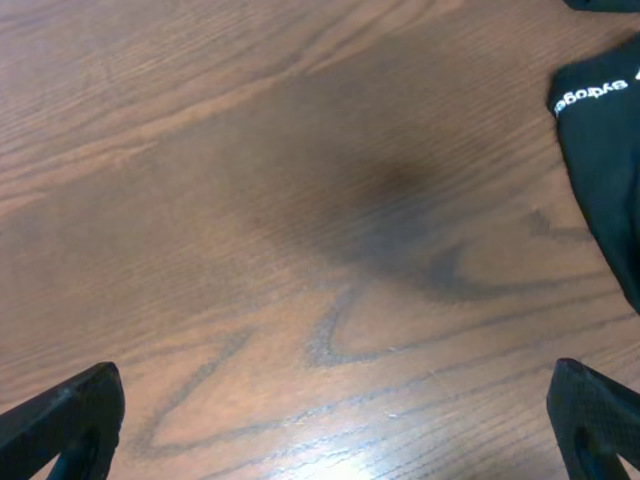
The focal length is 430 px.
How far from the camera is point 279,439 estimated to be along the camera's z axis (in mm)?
282

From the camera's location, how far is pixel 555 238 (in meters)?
0.280

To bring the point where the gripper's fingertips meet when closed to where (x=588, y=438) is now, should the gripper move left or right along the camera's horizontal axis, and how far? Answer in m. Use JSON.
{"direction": "right", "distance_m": 0.049}

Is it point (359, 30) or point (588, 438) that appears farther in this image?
point (359, 30)

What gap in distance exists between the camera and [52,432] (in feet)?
0.243

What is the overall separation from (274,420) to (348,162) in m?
0.189

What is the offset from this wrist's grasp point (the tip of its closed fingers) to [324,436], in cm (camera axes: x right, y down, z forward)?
(0.1, 9.1, 18.2)

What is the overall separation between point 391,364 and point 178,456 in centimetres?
15.6

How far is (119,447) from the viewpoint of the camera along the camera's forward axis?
301 millimetres

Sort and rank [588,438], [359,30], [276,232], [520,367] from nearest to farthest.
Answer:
[588,438] → [520,367] → [276,232] → [359,30]

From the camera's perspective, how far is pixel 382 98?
13.19 inches

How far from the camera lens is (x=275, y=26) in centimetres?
37.4

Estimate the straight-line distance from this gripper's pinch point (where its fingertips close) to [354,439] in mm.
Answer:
201

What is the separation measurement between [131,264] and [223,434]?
0.146 meters

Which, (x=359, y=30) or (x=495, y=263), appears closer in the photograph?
(x=495, y=263)

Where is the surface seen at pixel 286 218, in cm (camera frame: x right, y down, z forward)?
(-2.5, -1.6, 32.3)

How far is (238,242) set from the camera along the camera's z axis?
12.83 inches

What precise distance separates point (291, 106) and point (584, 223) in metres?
0.231

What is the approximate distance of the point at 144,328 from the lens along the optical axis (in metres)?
0.322

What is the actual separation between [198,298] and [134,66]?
22.7 centimetres

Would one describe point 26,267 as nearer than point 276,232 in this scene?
No

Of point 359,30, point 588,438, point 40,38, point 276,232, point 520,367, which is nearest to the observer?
point 588,438

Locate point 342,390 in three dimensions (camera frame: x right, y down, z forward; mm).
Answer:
(15, 98, 282)

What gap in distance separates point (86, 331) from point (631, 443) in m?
0.349

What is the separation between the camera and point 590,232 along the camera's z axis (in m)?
0.277

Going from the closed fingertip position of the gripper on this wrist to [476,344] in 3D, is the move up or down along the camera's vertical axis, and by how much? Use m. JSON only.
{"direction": "down", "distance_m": 0.032}

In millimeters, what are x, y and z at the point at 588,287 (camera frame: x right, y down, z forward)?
(171, 30, 268)
